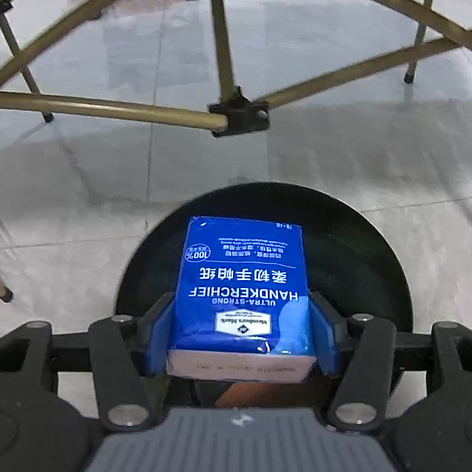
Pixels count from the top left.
> The blue handkerchief tissue pack @ (242, 290) is the target. Which way does the open black trash bin @ (365, 253) have to move in the image to reach it, right or left?
Left
> Is a gripper opening of 3 centimeters too small to fit around the blue handkerchief tissue pack @ (242, 290)?
Yep
> If a person carried the open black trash bin @ (365, 253) to the blue handkerchief tissue pack @ (242, 290), would they be moving it farther from the camera or closer to the camera?
Closer
